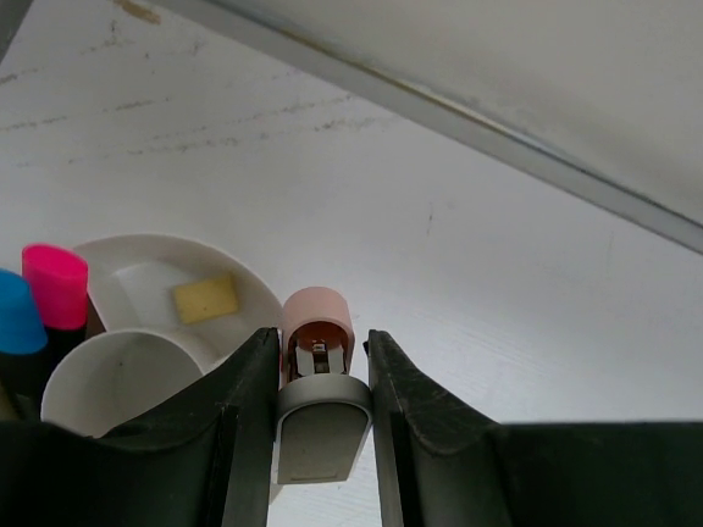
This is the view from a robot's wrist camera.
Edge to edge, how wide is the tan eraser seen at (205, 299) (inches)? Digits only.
0.9
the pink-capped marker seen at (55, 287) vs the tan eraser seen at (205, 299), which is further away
tan eraser
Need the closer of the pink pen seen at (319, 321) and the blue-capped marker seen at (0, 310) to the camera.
pink pen
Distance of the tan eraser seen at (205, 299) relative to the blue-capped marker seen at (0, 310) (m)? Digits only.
0.106
